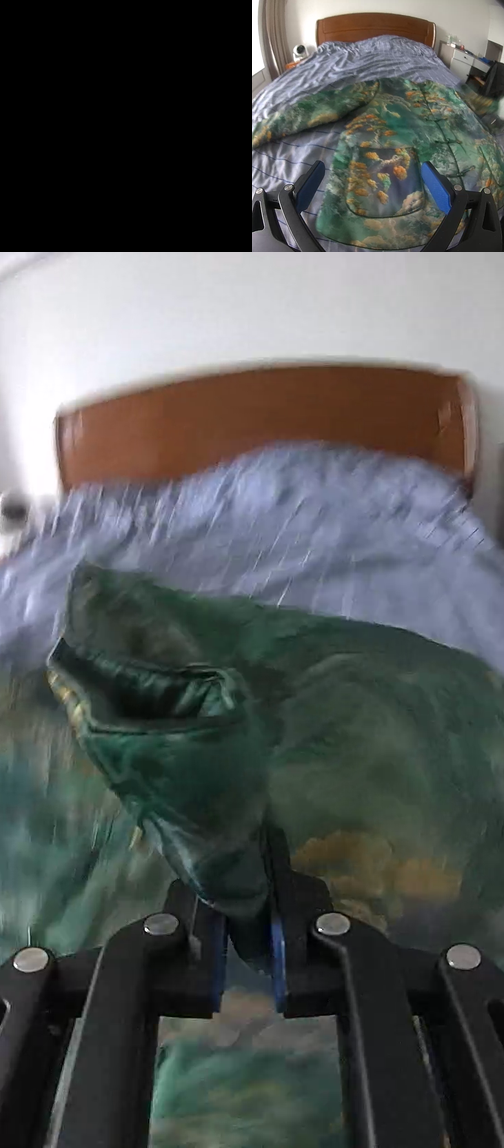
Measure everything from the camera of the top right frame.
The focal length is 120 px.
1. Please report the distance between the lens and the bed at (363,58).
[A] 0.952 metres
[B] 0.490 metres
[A] 0.952 metres
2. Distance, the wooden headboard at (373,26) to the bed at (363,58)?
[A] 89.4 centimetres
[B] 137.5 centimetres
[A] 89.4 centimetres
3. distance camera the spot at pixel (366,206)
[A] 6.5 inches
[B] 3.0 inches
[A] 6.5 inches
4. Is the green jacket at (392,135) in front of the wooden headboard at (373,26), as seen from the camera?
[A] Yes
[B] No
[A] Yes
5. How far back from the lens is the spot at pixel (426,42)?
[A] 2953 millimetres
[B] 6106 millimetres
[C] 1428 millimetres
[C] 1428 millimetres
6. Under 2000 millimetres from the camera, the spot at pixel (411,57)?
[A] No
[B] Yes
[B] Yes
